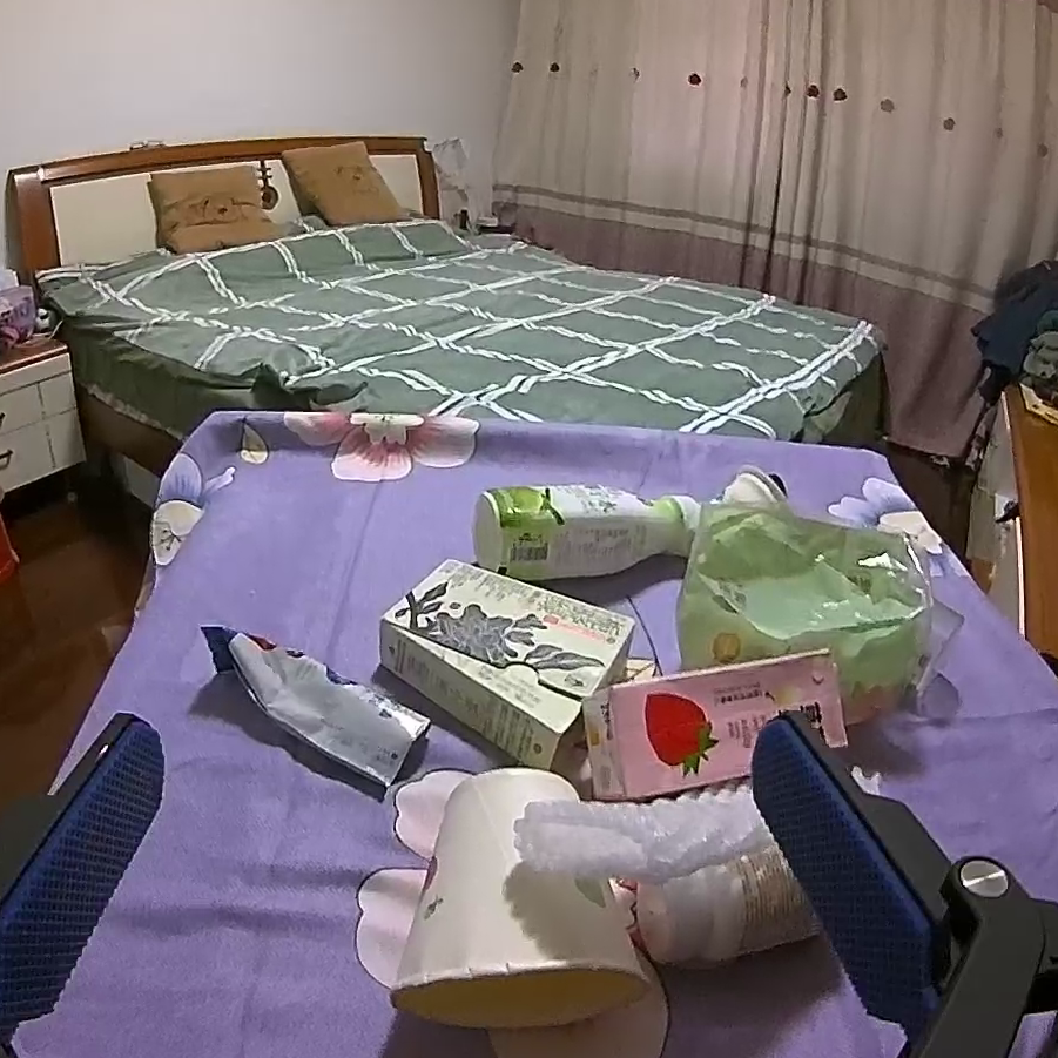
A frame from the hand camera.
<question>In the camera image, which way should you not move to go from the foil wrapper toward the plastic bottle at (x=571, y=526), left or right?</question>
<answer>Left</answer>
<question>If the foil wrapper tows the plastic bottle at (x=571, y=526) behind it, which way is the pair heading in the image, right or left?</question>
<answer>Left</answer>
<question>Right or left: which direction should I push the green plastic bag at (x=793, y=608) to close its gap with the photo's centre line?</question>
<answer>Left</answer>
